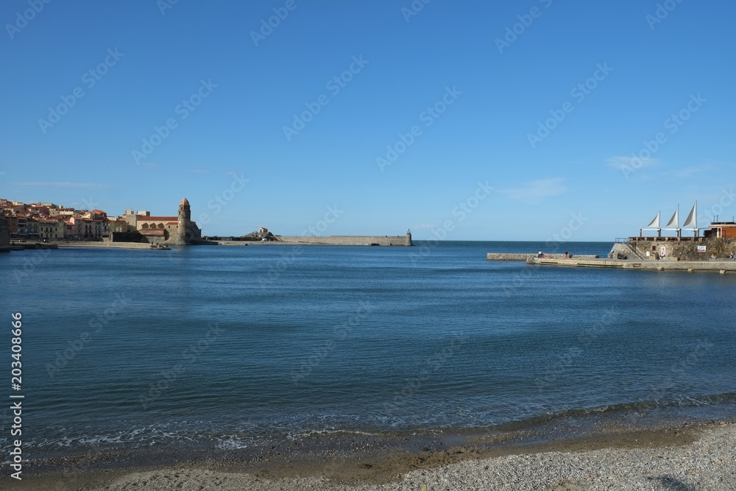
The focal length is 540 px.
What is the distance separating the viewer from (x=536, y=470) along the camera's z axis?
8.33 metres

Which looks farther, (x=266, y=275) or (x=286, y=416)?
(x=266, y=275)

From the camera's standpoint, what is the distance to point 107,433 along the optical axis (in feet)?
33.3

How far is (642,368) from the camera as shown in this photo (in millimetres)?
15367

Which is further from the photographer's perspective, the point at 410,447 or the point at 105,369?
the point at 105,369

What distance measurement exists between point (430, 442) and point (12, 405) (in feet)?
29.6

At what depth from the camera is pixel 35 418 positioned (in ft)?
35.8

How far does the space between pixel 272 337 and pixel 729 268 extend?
5191cm

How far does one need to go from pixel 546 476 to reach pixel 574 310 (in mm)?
22009

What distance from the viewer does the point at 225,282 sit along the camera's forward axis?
146 feet

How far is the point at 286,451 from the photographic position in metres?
9.38

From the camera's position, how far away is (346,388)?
43.3 ft

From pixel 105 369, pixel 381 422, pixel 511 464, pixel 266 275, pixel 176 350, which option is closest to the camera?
pixel 511 464

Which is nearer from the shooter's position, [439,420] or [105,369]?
[439,420]

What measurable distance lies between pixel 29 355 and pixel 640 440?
16425 mm

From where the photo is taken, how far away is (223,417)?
11.1 m

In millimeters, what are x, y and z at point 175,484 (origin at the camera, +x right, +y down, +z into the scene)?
(-2850, 3531, 7949)

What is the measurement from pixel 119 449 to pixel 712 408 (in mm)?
12152

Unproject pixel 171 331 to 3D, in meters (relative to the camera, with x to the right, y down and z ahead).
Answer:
(-7.64, 3.35, 20.91)

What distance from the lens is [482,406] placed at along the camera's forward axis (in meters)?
11.9

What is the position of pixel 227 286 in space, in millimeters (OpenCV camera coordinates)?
(-10586, 3112, 40531)

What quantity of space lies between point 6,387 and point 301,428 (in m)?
7.66

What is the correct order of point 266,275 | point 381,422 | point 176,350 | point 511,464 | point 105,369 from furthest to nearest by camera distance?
point 266,275, point 176,350, point 105,369, point 381,422, point 511,464
